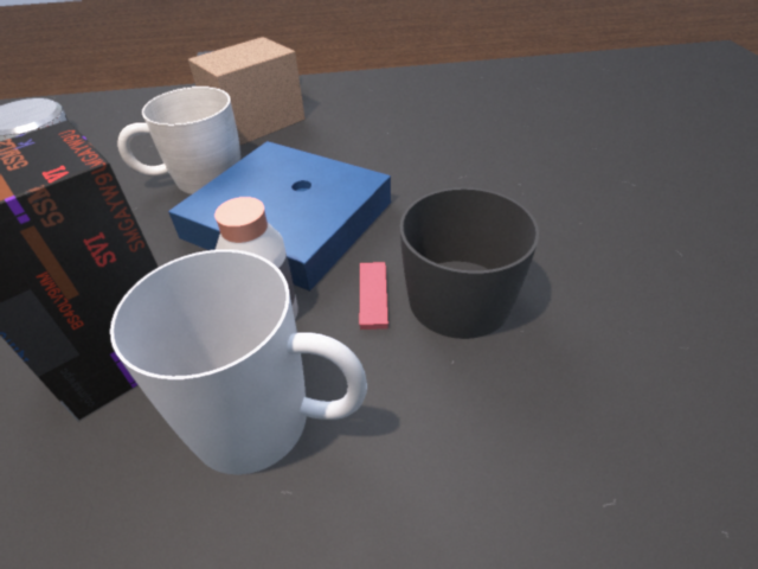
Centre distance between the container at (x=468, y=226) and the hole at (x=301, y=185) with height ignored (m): 0.173 m
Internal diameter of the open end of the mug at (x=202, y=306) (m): 0.080 m
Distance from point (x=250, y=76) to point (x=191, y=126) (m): 0.122 m
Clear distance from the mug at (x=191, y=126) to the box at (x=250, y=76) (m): 0.021 m
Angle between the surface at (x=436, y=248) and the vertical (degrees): 7 degrees
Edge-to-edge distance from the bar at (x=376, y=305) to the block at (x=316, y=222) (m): 0.022 m
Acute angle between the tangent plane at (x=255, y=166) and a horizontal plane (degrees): 0 degrees
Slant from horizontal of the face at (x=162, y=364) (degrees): 87 degrees
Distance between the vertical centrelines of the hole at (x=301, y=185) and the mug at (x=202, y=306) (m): 0.214 m
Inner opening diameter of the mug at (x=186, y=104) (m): 0.077 m
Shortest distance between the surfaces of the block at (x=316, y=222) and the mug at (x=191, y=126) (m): 0.010 m
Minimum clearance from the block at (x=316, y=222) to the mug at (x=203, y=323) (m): 0.075 m
